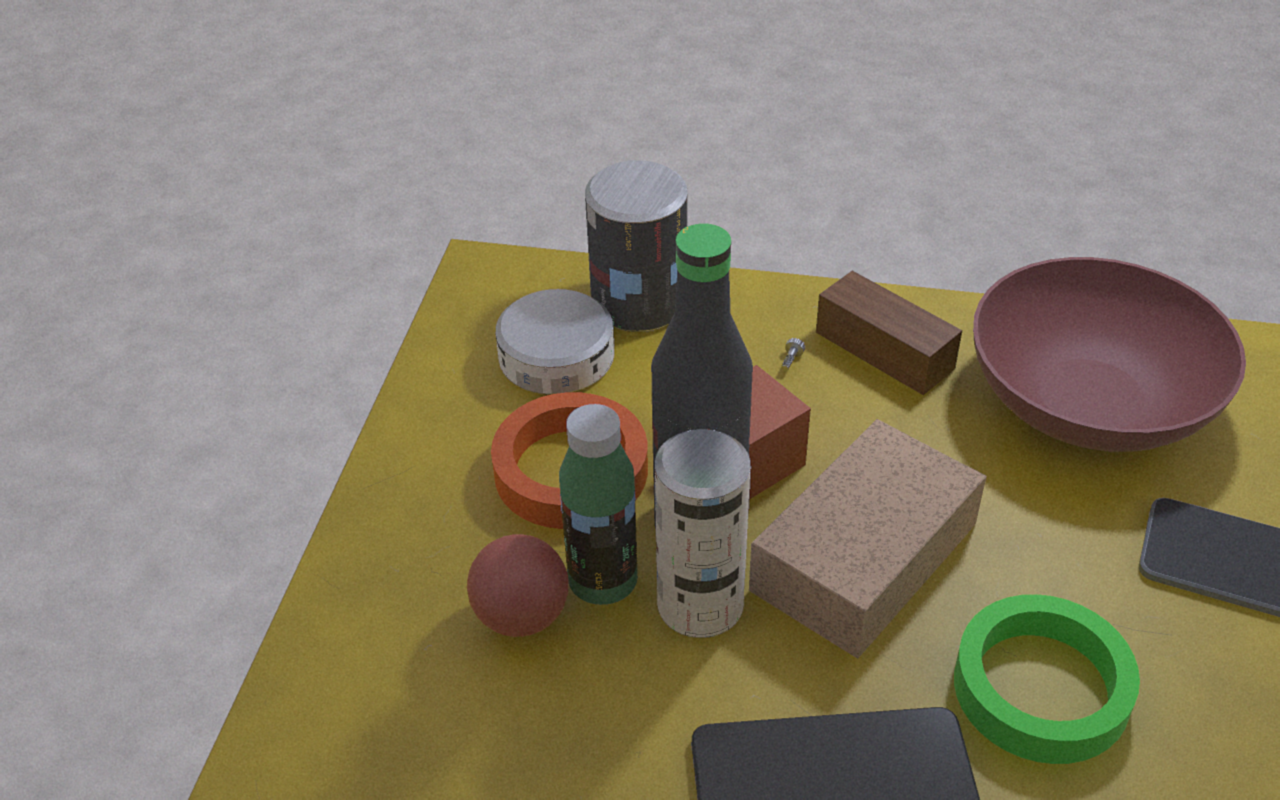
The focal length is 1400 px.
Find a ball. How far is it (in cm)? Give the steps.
Pixel: (517, 585)
Edge pixels: (481, 621), (553, 549)
Span in pixels = √((553 − 481)² + (621 − 549)²) = 102 px
Real span ≈ 6.0 cm
Distance = focal length × real span / span in pixels = 1400 × 6.0 / 102 = 82.4 cm
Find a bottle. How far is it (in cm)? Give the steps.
Pixel: (598, 508)
Edge pixels: (561, 506), (634, 503)
Span in pixels = √((634 − 561)² + (506 − 503)²) = 73 px
Real span ≈ 4.3 cm
Distance = focal length × real span / span in pixels = 1400 × 4.3 / 73 = 82.5 cm
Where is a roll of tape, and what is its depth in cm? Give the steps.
Pixel: (1029, 728)
Edge pixels: (959, 650), (1132, 707)
Span in pixels = √((1132 − 959)² + (707 − 650)²) = 182 px
Real span ≈ 9.8 cm
Distance = focal length × real span / span in pixels = 1400 × 9.8 / 182 = 75.4 cm
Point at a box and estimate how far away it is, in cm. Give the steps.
Pixel: (865, 536)
Edge pixels: (791, 616), (936, 450)
Span in pixels = √((936 − 791)² + (616 − 450)²) = 220 px
Real span ≈ 14.5 cm
Distance = focal length × real span / span in pixels = 1400 × 14.5 / 220 = 92.3 cm
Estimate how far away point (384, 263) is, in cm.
252.5
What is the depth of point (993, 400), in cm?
99.5
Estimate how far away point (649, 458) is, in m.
0.961
